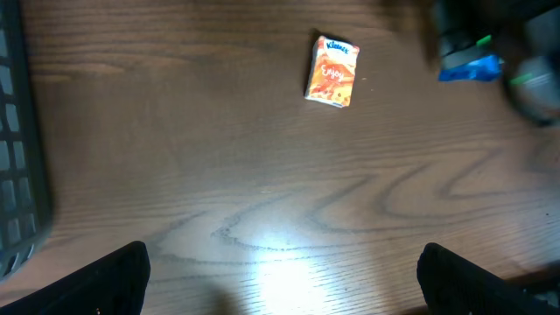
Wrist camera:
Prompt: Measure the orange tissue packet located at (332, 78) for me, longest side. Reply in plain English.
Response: Around 7.5 cm, longest side.

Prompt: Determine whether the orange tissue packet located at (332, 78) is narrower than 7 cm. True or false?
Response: True

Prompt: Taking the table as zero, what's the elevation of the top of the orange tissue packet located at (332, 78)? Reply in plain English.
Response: Its top is 3.2 cm up.

